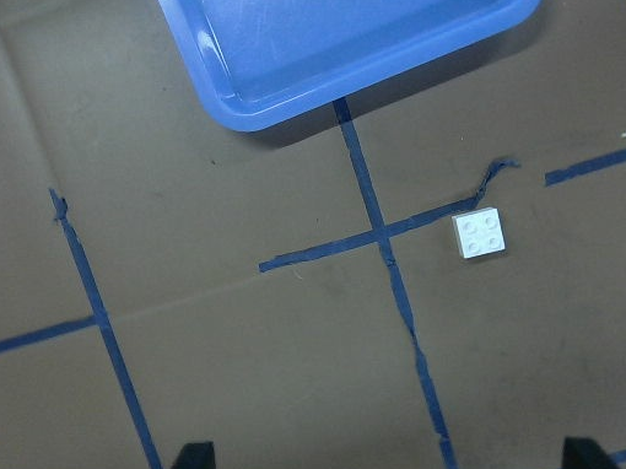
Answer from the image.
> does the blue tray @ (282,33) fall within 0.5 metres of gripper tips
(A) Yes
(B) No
A
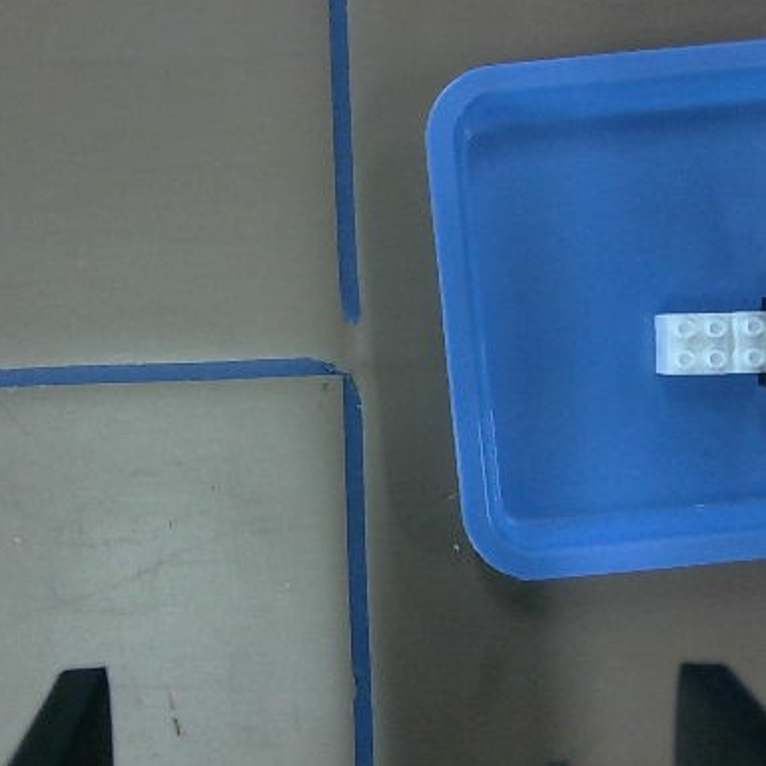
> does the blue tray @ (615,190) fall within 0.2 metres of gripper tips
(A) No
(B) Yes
A
